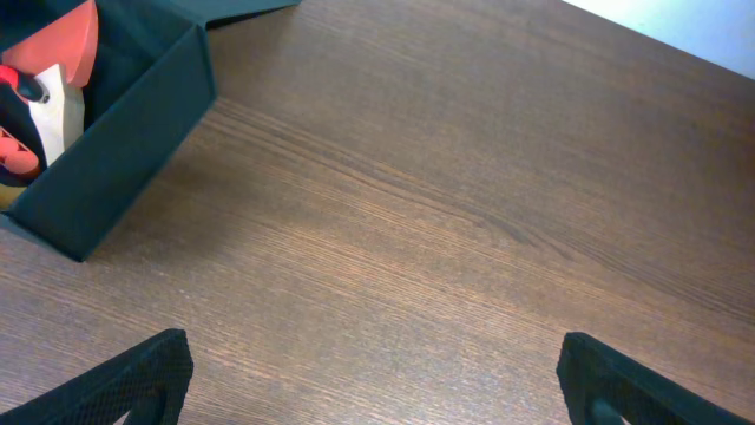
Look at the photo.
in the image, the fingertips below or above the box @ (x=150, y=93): Below.
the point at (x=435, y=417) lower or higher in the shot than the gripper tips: Lower.
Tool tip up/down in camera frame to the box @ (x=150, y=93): Up.
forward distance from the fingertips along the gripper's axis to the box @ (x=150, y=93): 0.20 meters.
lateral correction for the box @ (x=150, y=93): Left.
